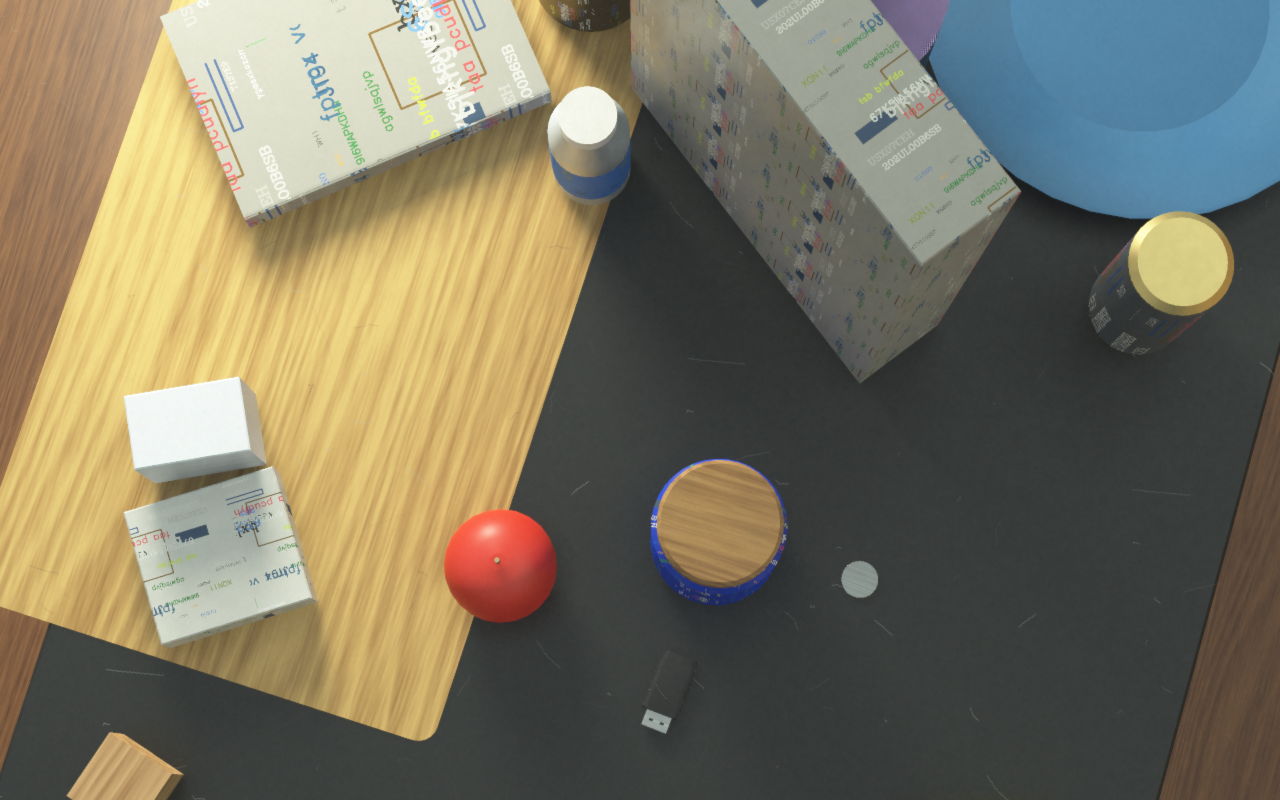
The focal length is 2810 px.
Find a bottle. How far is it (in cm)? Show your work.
Pixel: (589, 146)
Endpoints: (549, 146), (629, 146)
Apparent span = 629 - 549 = 80 px
Actual span: about 4.1 cm
Distance = focal length * actual span / apparent span = 2810 * 4.1 / 80 = 144.0 cm
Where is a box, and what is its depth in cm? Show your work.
Pixel: (220, 557)
Endpoints: (143, 581), (297, 533)
Apparent span = sqrt((297 - 143)^2 + (581 - 533)^2) = 161 px
Actual span: about 8.5 cm
Distance = focal length * actual span / apparent span = 2810 * 8.5 / 161 = 148.4 cm
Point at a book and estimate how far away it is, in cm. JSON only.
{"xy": [346, 86], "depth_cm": 153.0}
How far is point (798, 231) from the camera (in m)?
1.390
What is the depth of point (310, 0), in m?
1.537
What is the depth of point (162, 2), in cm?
225.8
